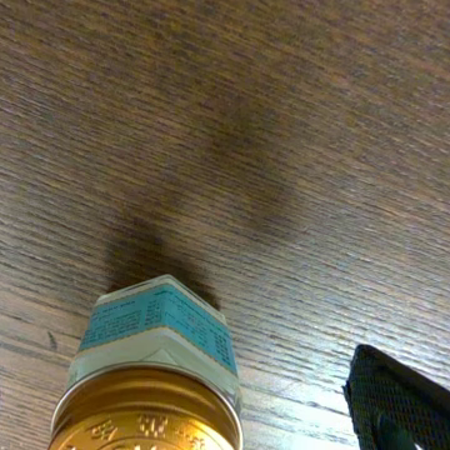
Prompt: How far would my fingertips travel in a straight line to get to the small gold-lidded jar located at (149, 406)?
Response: It measures 2.2 centimeters.

